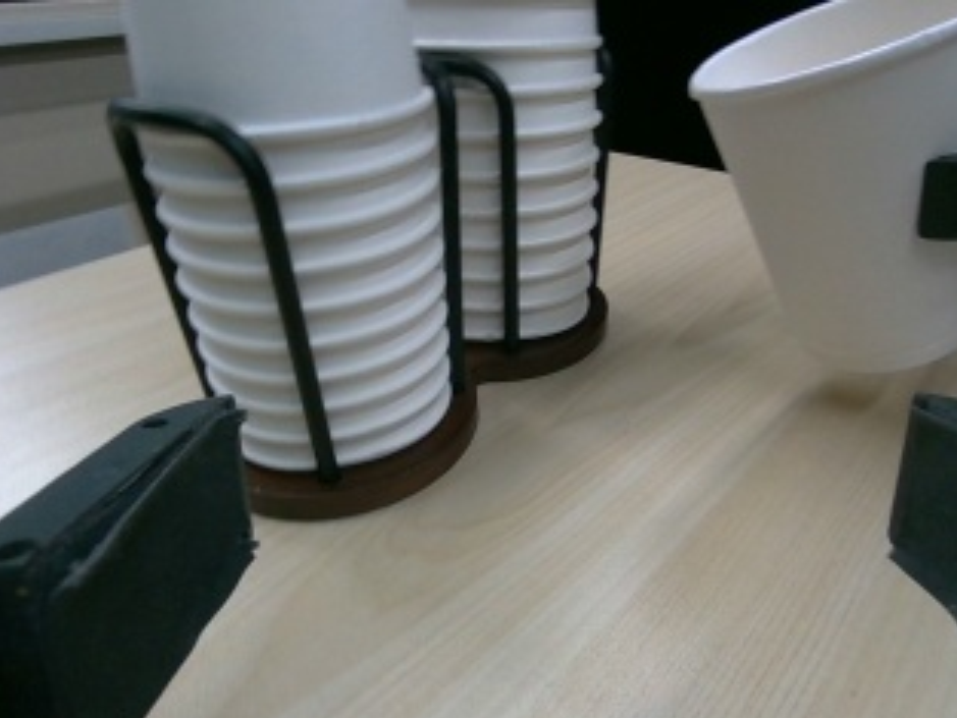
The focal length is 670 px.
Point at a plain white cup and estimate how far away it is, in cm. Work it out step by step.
Position in the image: (249, 59)
Edges: (133, 62), (417, 62)
Size in the image = 417 − 133 = 284 px
Real size ≈ 7.4 cm
Depth = focal length × real size / size in the image = 670 × 7.4 / 284 = 17.5 cm
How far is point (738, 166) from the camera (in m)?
0.210
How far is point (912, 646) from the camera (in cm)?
17.6
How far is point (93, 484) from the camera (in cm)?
6.6
